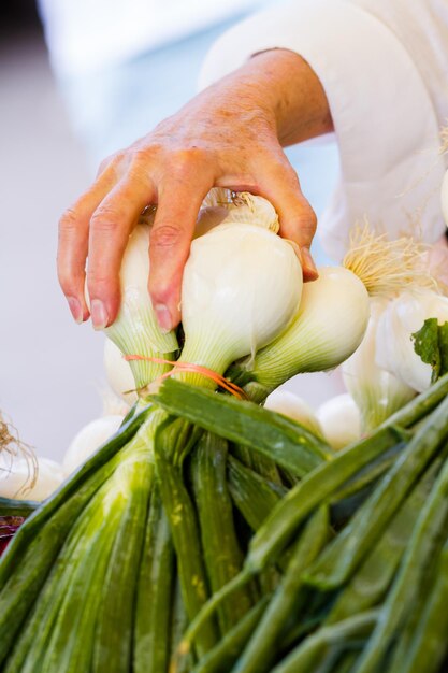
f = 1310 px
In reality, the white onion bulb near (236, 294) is 5.9 cm wide.
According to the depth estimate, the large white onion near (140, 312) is 67.6 cm from the camera.
